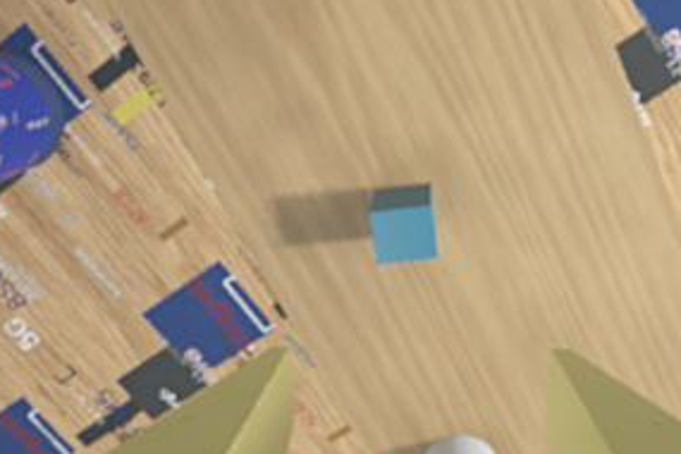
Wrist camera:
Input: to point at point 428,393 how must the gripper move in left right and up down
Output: 0 inches to the right and 6 inches down should do it.
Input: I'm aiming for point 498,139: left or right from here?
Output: For point 498,139, it's right.
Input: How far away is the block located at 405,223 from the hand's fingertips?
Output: About 8 inches.
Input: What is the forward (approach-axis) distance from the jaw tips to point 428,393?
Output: Approximately 10 inches.
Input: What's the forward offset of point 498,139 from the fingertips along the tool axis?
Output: Roughly 10 inches ahead of the tips.
